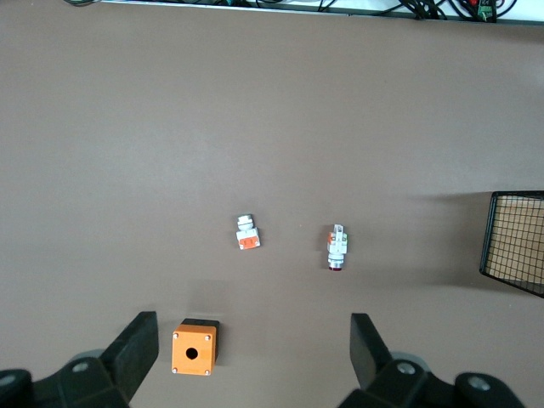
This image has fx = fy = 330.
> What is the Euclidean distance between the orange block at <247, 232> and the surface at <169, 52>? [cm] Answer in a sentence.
My estimate is 37.5 centimeters.
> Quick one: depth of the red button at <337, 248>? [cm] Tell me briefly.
Somewhere near 59.3 centimeters.
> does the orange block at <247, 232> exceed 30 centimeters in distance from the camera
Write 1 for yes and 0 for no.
1
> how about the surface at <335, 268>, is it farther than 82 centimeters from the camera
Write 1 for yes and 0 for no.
0
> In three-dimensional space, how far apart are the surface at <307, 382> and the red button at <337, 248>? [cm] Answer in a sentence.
The distance is about 28.0 centimeters.
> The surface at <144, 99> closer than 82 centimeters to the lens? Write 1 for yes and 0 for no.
1
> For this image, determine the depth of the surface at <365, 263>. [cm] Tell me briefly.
Approximately 63.2 centimeters.
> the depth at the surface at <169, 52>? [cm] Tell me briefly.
62.6 centimeters, roughly.
